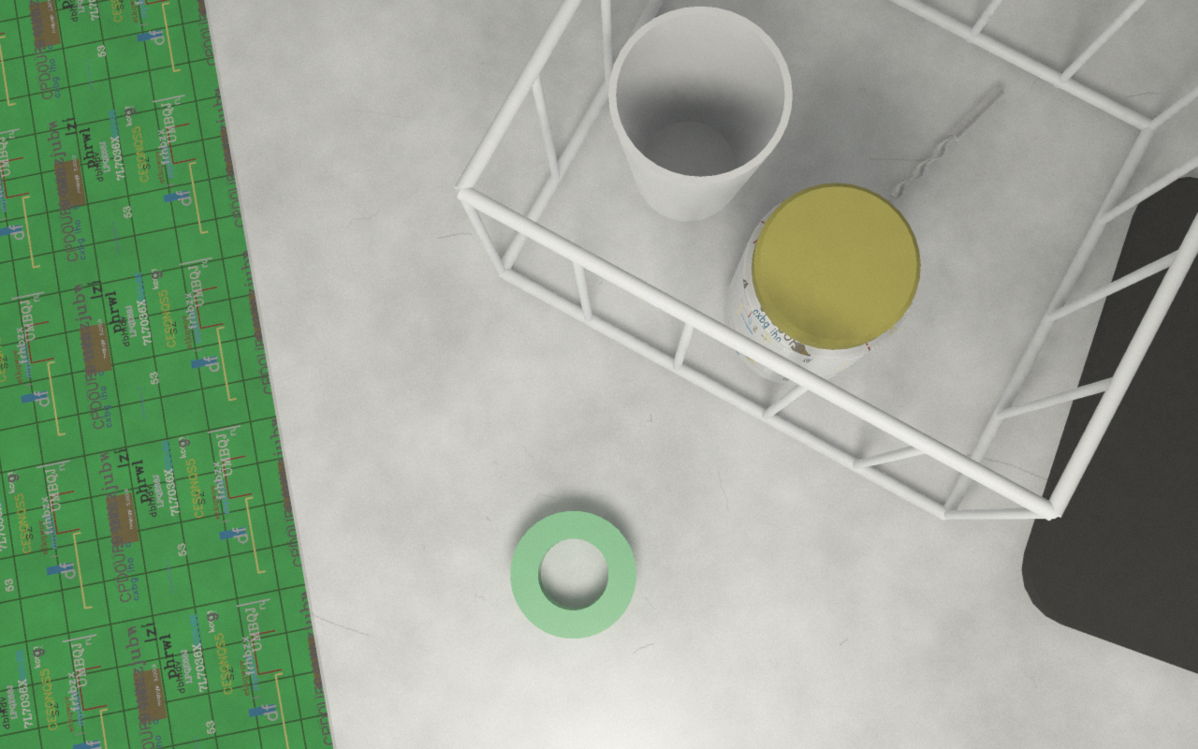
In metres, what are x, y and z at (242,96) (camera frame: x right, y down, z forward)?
(-0.175, -0.136, 0.616)

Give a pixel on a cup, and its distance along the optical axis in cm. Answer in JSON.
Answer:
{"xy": [698, 108], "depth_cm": 59.0}

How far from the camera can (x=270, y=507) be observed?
1.52 metres

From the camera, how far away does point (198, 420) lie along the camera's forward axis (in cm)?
153.2

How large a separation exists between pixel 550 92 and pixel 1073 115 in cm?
25.3

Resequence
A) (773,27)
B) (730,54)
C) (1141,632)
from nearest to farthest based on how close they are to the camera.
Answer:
1. (730,54)
2. (1141,632)
3. (773,27)

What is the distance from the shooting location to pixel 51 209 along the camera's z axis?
1567 mm

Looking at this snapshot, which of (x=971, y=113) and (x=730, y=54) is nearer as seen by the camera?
(x=730, y=54)

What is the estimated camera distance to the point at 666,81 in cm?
55.8

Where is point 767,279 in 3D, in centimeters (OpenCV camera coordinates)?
(6.3, -3.6, 47.4)

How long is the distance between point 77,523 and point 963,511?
4.137 ft

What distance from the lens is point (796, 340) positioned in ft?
1.59

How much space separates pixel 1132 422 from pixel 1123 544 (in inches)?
2.20

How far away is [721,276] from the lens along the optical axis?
0.60 m

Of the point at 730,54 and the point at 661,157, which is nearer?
the point at 730,54

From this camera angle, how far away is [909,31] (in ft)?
2.01

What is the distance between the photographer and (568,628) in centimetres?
56.4

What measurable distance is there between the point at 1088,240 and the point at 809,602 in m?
0.21
